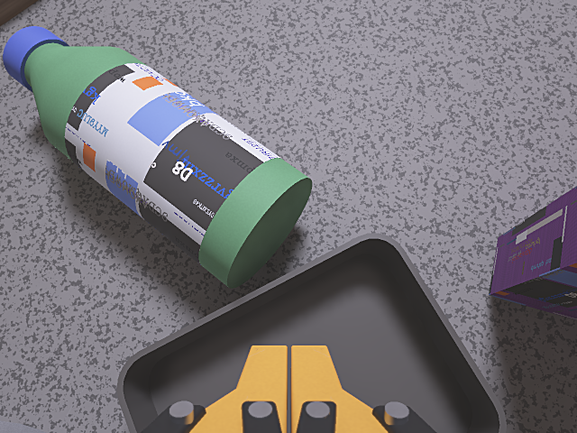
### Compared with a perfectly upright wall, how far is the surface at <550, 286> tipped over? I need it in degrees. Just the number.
0

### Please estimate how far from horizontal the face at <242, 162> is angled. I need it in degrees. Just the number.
22

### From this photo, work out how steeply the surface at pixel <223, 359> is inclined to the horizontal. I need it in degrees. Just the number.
0

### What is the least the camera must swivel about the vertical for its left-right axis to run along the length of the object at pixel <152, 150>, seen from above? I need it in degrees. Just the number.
38

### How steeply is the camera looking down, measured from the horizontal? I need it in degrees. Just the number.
71

